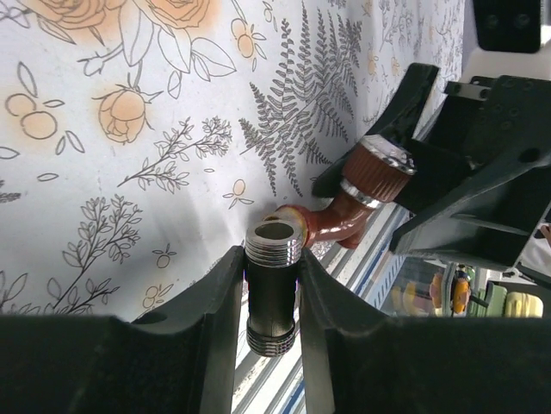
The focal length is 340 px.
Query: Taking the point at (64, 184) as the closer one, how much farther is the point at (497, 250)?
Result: 3.5 in.
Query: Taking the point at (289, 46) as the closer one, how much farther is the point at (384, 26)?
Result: 4.0 in.
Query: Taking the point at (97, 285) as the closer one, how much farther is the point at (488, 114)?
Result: 3.4 in.
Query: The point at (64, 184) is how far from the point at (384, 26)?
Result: 11.3 in.
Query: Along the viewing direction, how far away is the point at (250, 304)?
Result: 5.2 in.
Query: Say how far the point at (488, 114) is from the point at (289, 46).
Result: 5.0 in.
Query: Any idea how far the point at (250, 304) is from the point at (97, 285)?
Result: 2.2 in.
